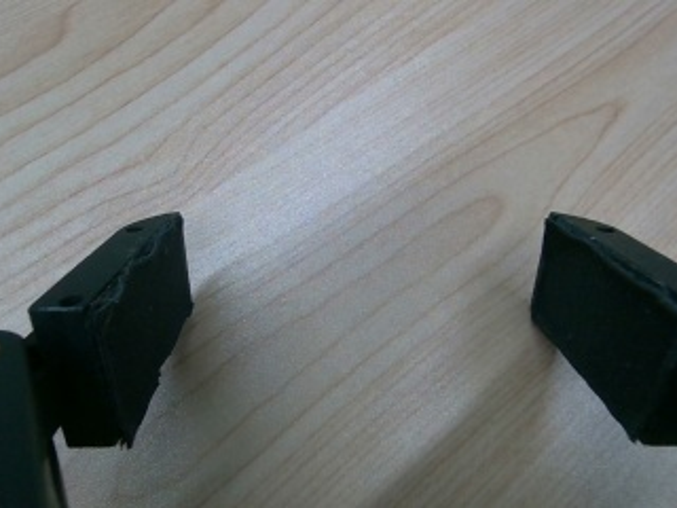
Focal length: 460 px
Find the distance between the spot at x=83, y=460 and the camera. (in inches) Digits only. 3.4
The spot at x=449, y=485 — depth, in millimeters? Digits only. 88
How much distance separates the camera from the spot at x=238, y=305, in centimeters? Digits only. 10.2
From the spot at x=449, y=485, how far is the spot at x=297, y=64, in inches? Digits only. 4.5
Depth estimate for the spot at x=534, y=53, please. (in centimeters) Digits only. 13.6
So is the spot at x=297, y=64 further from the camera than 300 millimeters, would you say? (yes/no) no
